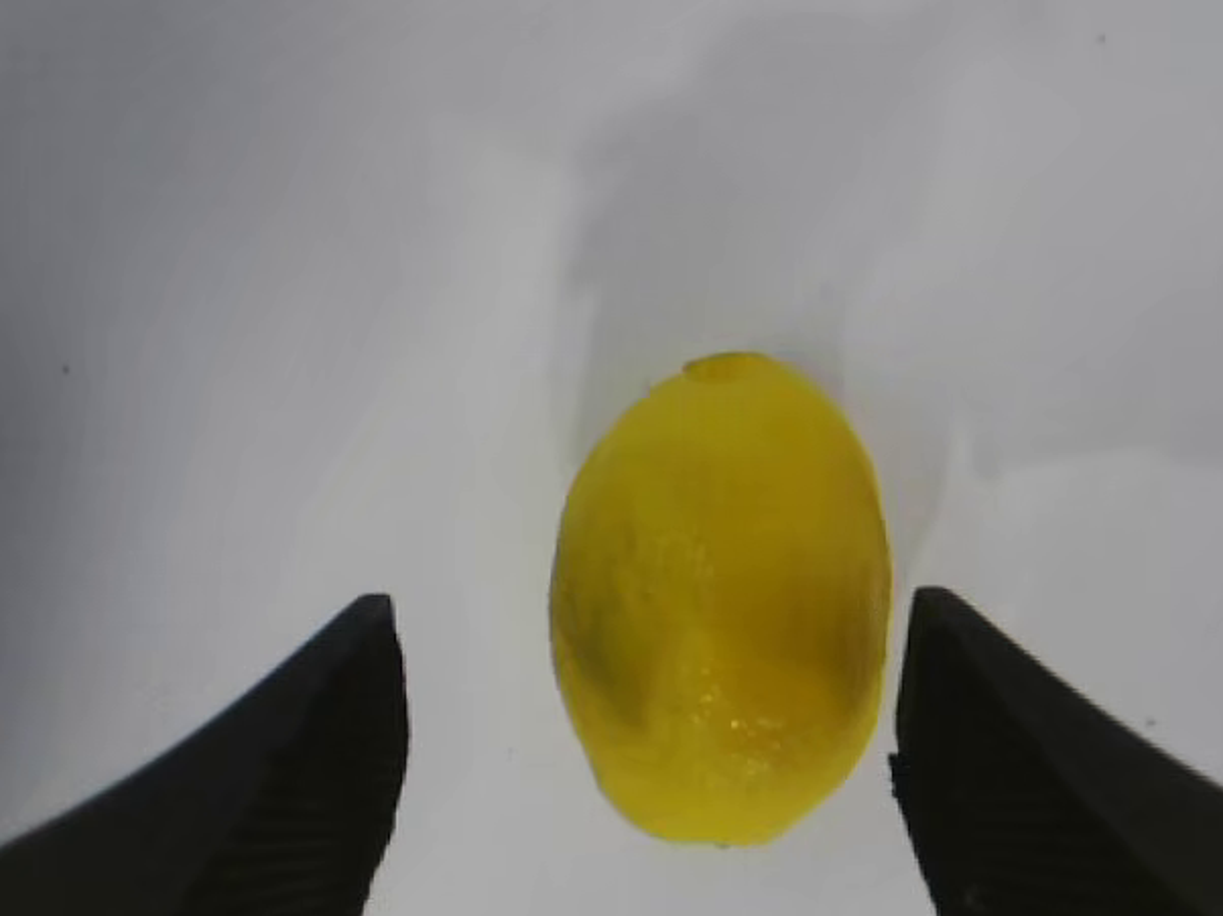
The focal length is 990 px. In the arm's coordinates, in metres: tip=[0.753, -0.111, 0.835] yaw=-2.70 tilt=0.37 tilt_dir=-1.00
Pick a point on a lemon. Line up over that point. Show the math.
Lemon: pixel (722, 598)
Spot straight below the gripper: (645, 660)
Gap right in the picture ≈ 0.009 m
Gap up in the picture ≈ 0.009 m
Picture right, in the arm's axes = (cos(yaw), sin(yaw)) = (cos(-2.70), sin(-2.70)) = (-0.904, -0.427)
Picture up, in the arm's axes = (-sin(yaw), cos(yaw)) = (0.427, -0.904)
Move = gap right × picture right + gap up × picture up = 0.009 × (-0.904, -0.427) + 0.009 × (0.427, -0.904) = (-0.004, -0.012) m
New position = tip + move = (0.753, -0.111) + (-0.004, -0.012) = (0.749, -0.123) m
Distance to move = √((-0.004)² + (-0.012)²) = 0.013 m
Lined up before the move (within 0.02 m)? 0.013 < 0.02, so yes
